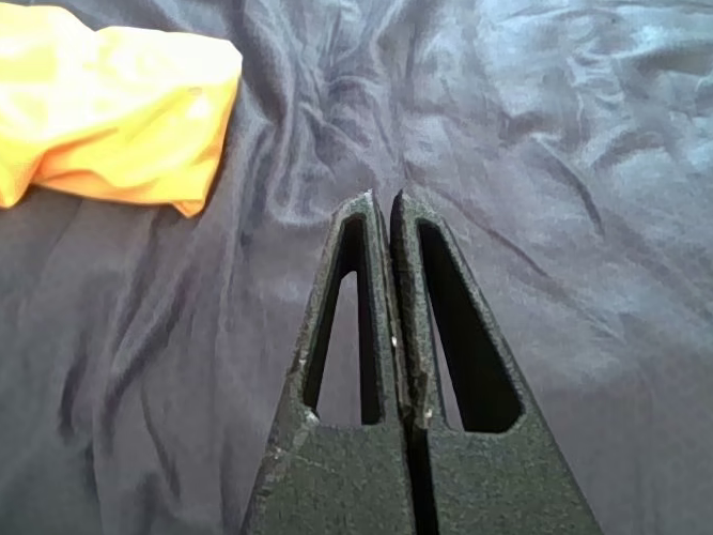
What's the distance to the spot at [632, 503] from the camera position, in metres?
0.305
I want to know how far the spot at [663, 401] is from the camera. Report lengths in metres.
0.337
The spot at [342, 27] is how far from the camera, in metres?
0.540
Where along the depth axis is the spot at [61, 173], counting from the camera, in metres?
0.367
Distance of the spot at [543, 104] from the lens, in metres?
0.490
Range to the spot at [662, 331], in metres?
0.361
